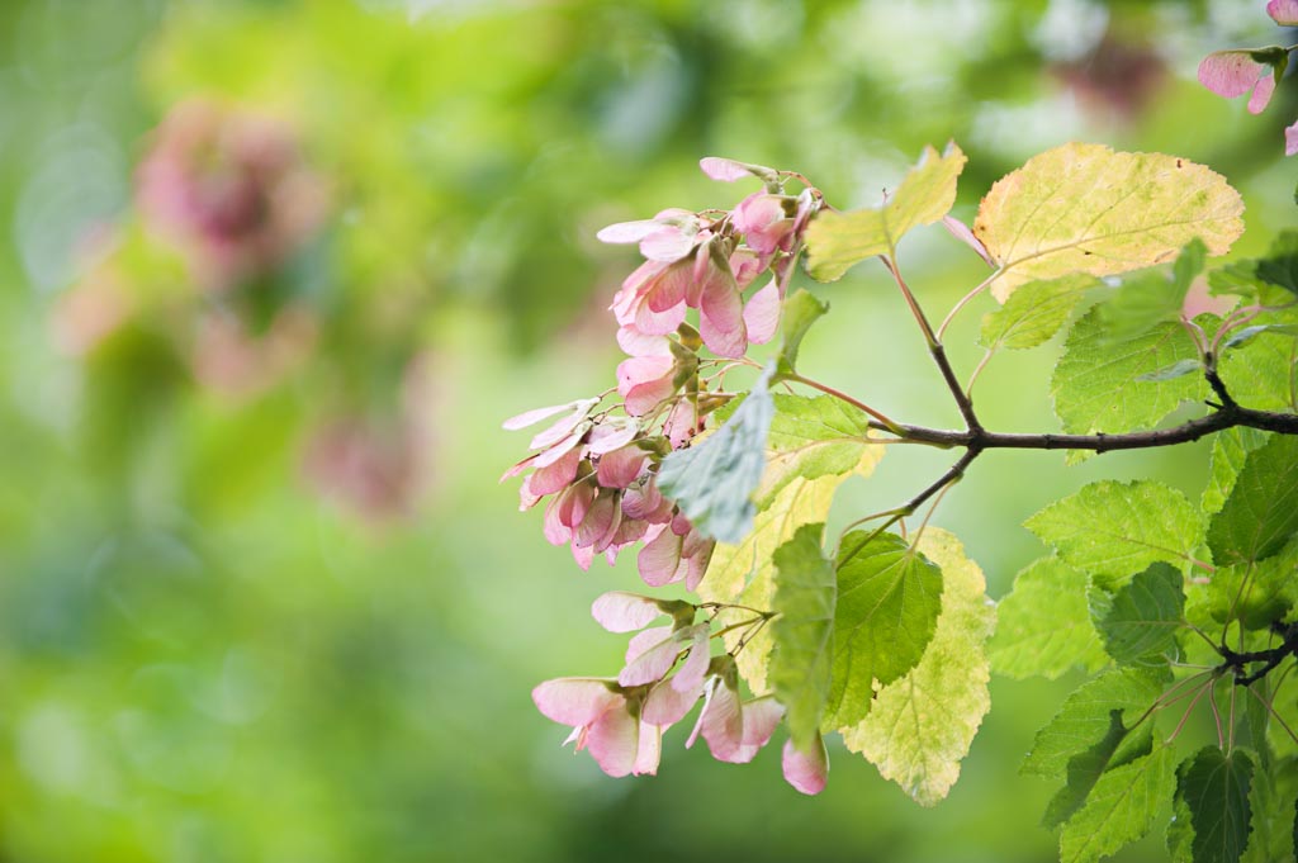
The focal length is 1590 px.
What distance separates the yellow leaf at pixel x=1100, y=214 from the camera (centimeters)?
The distance between the lens and the yellow leaf at pixel x=1100, y=214 is 36.9 centimeters.

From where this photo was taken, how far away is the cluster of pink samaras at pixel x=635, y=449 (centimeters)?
From the viewpoint of this photo, the cluster of pink samaras at pixel x=635, y=449 is 35.3 centimeters away.

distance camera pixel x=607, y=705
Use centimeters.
The camera sees pixel x=607, y=705 at a depth of 36.7 centimeters.

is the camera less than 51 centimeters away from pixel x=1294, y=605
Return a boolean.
True

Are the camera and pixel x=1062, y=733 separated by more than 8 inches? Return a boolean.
True

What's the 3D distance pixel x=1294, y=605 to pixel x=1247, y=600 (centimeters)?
The segment joining pixel x=1294, y=605 and pixel x=1247, y=600 has a length of 1.3 centimeters.

